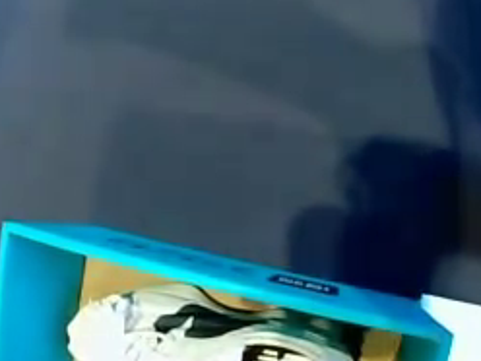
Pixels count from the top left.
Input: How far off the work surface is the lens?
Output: roughly 40 cm
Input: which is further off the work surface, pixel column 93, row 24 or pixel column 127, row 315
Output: pixel column 127, row 315
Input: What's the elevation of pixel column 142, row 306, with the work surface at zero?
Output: roughly 6 cm
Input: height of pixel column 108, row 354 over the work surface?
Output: roughly 8 cm
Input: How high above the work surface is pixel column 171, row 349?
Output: roughly 9 cm
